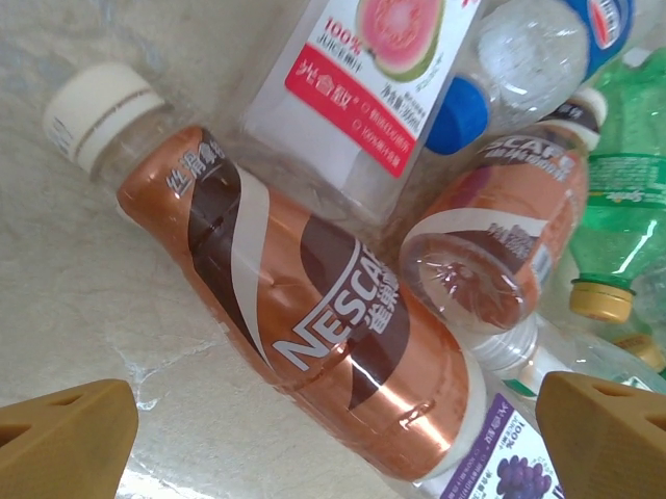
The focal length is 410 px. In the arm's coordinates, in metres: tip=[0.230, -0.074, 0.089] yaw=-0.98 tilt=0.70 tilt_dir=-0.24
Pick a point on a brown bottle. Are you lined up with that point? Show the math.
Brown bottle: at (319, 317)
Going straight down, the gripper lands at: (285, 366)
Gap right in the image ≈ 0.007 m
Gap up in the image ≈ 0.014 m
Image right, in the arm's axes = (cos(yaw), sin(yaw)) = (cos(-0.98), sin(-0.98)) = (0.557, -0.830)
Image up, in the arm's axes = (-sin(yaw), cos(yaw)) = (0.830, 0.557)
Move = gap right × image right + gap up × image up = 0.007 × (0.557, -0.830) + 0.014 × (0.830, 0.557) = (0.016, 0.002) m
New position = tip + move = (0.230, -0.074) + (0.016, 0.002) = (0.246, -0.072) m
Length of the move = √(0.016² + 0.002²) = 0.016 m
Lined up (within 0.02 m)? 0.016 < 0.02, so yes
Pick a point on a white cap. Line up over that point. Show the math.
White cap: at (107, 96)
Going straight down, the gripper lands at: (285, 366)
Gap right in the image ≈ -0.044 m
Gap up in the image ≈ 0.074 m
Image right, in the arm's axes = (cos(yaw), sin(yaw)) = (cos(-0.98), sin(-0.98)) = (0.557, -0.830)
Image up, in the arm's axes = (-sin(yaw), cos(yaw)) = (0.830, 0.557)
Move = gap right × image right + gap up × image up = -0.044 × (0.557, -0.830) + 0.074 × (0.830, 0.557) = (0.037, 0.078) m
New position = tip + move = (0.230, -0.074) + (0.037, 0.078) = (0.267, 0.004) m
Length of the move = √(0.037² + 0.078²) = 0.086 m
Lined up already (within 0.02 m)? 0.086 ≥ 0.02, so no
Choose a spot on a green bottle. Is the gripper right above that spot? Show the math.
Green bottle: at (620, 236)
Going straight down, the gripper lands at: (285, 366)
Gap right in the image ≈ 0.206 m
Gap up in the image ≈ 0.040 m
Image right, in the arm's axes = (cos(yaw), sin(yaw)) = (cos(-0.98), sin(-0.98)) = (0.557, -0.830)
Image up, in the arm's axes = (-sin(yaw), cos(yaw)) = (0.830, 0.557)
Move = gap right × image right + gap up × image up = 0.206 × (0.557, -0.830) + 0.040 × (0.830, 0.557) = (0.148, -0.149) m
New position = tip + move = (0.230, -0.074) + (0.148, -0.149) = (0.378, -0.223) m
Length of the move = √(0.148² + (-0.149)²) = 0.210 m
Lined up (within 0.02 m)? 0.210 ≥ 0.02, so no
